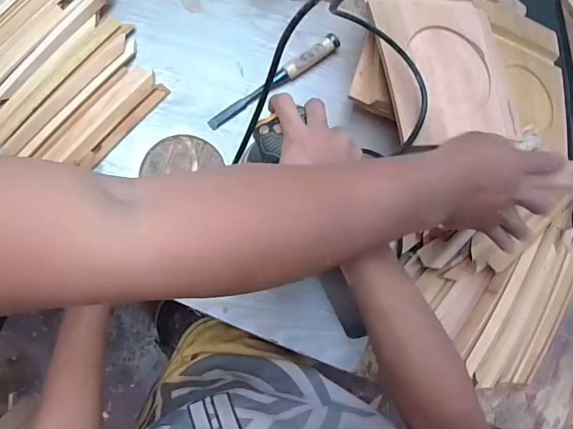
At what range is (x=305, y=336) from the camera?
1.827 feet

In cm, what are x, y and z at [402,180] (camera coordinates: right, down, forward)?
(8.4, -2.4, 31.8)

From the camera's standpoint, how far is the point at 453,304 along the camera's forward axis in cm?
55.7

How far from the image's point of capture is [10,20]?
530mm

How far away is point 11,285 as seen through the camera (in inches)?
7.88

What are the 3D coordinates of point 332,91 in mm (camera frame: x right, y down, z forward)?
(68, -166, 605)

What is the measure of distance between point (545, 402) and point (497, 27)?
57.7cm

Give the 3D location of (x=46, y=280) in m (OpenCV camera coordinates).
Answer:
(-0.122, 0.034, 0.208)

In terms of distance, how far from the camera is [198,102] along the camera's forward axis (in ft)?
1.915

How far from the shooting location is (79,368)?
406 millimetres

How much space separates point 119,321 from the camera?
130.2 centimetres

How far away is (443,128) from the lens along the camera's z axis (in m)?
0.477

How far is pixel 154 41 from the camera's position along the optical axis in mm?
590
